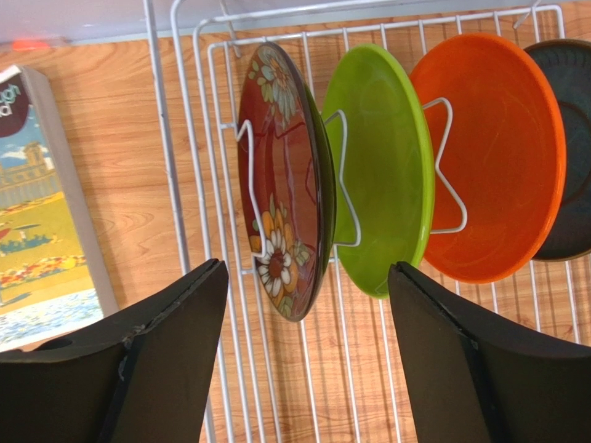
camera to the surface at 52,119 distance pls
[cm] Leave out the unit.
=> 30.6
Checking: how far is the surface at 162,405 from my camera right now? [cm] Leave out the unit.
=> 8.7
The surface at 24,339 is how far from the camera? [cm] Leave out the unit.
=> 29.6
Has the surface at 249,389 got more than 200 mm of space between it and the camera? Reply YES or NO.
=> YES.
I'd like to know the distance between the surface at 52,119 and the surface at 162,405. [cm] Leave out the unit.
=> 29.4
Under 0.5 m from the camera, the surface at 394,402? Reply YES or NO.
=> YES.
